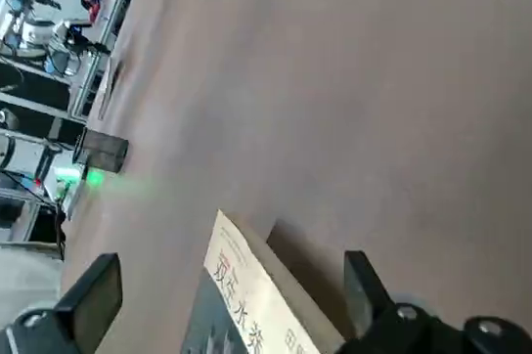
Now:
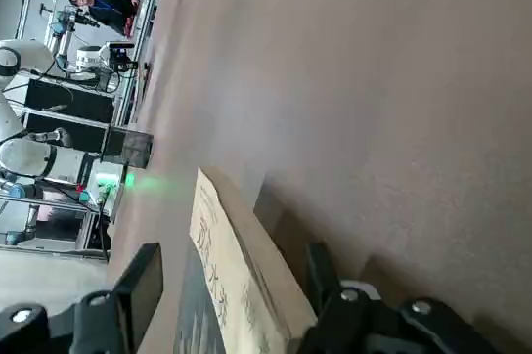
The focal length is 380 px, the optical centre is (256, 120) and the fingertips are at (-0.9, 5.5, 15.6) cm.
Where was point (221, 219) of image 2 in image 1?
[253, 266]
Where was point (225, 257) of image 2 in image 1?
[257, 299]
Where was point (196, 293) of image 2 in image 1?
[212, 320]
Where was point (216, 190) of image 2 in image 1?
[244, 236]
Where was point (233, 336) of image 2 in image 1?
out of view
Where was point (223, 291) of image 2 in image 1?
[256, 327]
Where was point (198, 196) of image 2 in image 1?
[217, 234]
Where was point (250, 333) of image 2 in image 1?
out of view
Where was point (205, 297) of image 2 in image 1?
[228, 326]
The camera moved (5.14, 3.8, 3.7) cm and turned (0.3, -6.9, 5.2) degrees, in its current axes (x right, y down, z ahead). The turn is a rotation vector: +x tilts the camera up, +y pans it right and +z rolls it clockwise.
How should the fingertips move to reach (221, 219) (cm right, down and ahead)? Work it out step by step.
Same point in image 1: (253, 266)
Lens distortion: small
Corrected for the turn = (253, 266) rotated by (-0.3, 6.9, -5.2) degrees = (312, 267)
Shift in x = 312 - 221 = 91 px
Pixels from centre = 312 - 256 = 56 px
Depth = (focal length * move right - pixels from centre * move ahead) / shift = (380 * 5.14 - 56 * 3.7) / 91 = (1953.2 - 207.2) / 91 = 1746 / 91 = 19.2 cm
Right of the camera = (x - centre x) * depth / focal length = (221 - 256) * 19.2 / 380 = -1.8 cm
Down from the camera = (y - centre y) * depth / focal length = (219 - 120) * 19.2 / 380 = 5.0 cm
From the fingertips = (right, down, depth) - fingertips = (-1.8, 5.0, 19.2) - (-0.9, 5.5, 15.6) = (-0.9, -0.5, 3.6) cm
Between the fingers? no
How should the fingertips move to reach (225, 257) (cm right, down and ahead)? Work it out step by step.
Same point in image 1: (257, 299)
Lens distortion: small
Corrected for the turn = (257, 299) rotated by (-0.3, 6.9, -5.2) degrees = (320, 300)
Shift in x = 320 - 225 = 95 px
Pixels from centre = 320 - 256 = 64 px
Depth = (focal length * move right - pixels from centre * move ahead) / shift = (380 * 5.14 - 64 * 3.7) / 95 = (1953.2 - 236.8) / 95 = 1716.4 / 95 = 18.1 cm
Right of the camera = (x - centre x) * depth / focal length = (225 - 256) * 18.1 / 380 = -1.5 cm
Down from the camera = (y - centre y) * depth / focal length = (257 - 120) * 18.1 / 380 = 6.5 cm
From the fingertips = (right, down, depth) - fingertips = (-1.5, 6.5, 18.1) - (-0.9, 5.5, 15.6) = (-0.6, 1.0, 2.5) cm
Between the fingers? no
